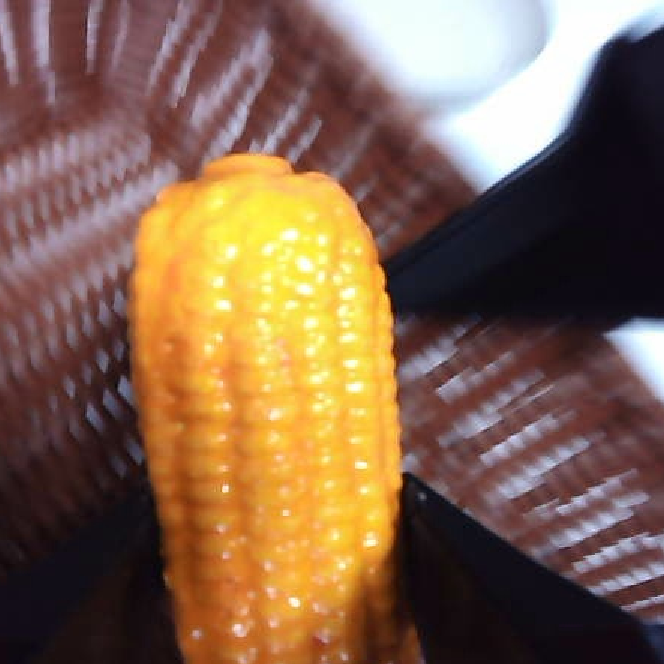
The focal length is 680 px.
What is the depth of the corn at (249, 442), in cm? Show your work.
True span ≈ 4.3 cm
Endpoints: (146, 450), (399, 431)
Span in the image = sqrt((399 - 146)^2 + (450 - 431)^2) = 254 px
Distance = focal length * true span / span in the image = 680 * 4.3 / 254 = 11.5 cm
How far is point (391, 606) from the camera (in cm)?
11.4
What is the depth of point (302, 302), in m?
0.106
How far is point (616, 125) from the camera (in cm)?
14.1
